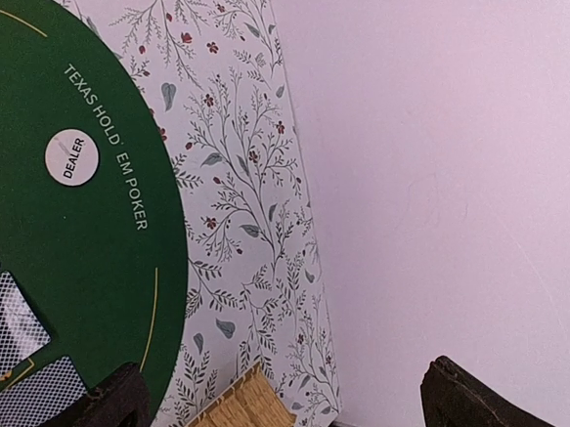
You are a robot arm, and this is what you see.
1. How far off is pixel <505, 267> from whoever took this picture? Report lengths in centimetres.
Approx. 34.0 centimetres.
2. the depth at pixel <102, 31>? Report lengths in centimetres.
Approx. 25.2 centimetres.
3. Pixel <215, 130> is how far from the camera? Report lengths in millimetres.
Approx. 361 millimetres.
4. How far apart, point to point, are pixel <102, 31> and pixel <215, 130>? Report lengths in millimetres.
Approx. 166 millimetres.
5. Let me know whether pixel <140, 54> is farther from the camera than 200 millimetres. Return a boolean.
True
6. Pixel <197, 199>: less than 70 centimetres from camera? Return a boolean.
True
